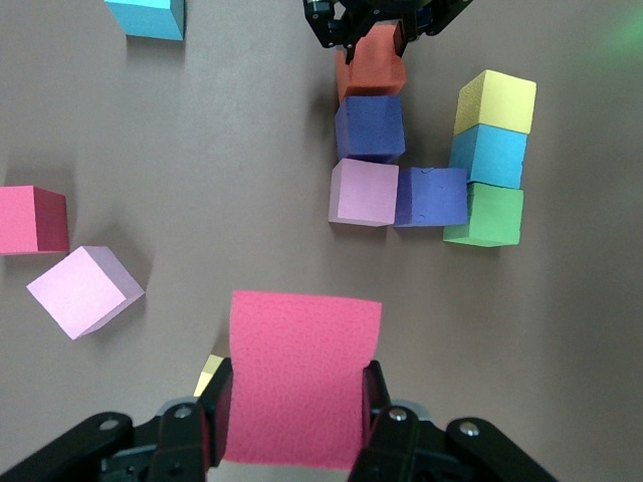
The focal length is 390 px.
Looking at this photo, is the surface at (209, 319) or the red block seen at (295, 376) farther from where the picture was taken?
The surface at (209, 319)
Please tell me the depth of the surface at (49, 417) as seen from the camera.
About 402 mm
Farther one, the surface at (48, 213) or the surface at (422, 298)?
The surface at (422, 298)
Where along the depth axis is the surface at (482, 94), counting from the camera?
About 415 mm
What's the z-distance of the surface at (373, 341) from the camera?
About 150 mm
At what distance from the camera does the surface at (185, 105) appear?
About 425 mm
